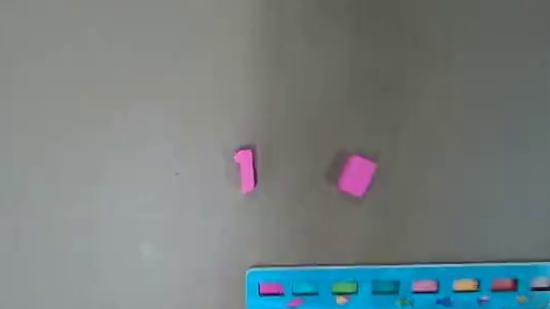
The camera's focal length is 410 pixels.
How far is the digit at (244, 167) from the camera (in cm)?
36.3
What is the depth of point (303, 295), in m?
0.40
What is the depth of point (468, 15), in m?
0.34
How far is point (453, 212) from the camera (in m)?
0.38
